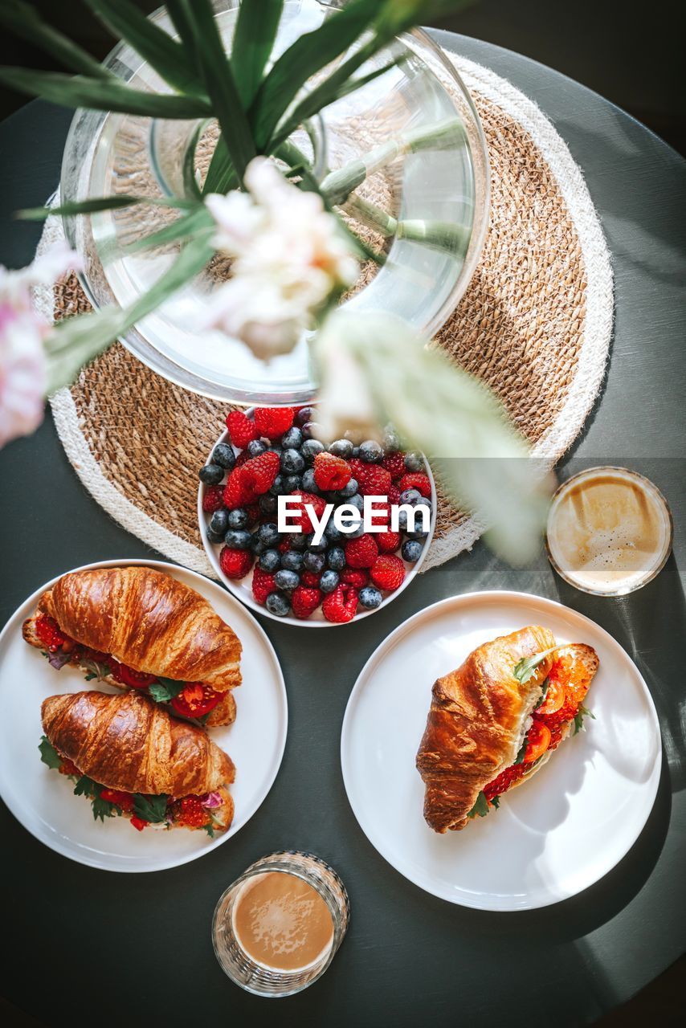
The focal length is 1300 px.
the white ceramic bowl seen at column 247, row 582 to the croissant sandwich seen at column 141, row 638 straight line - 7.8 cm
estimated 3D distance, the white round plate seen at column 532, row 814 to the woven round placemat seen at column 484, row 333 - 31.9 cm
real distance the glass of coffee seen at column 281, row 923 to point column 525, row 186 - 50.8 cm
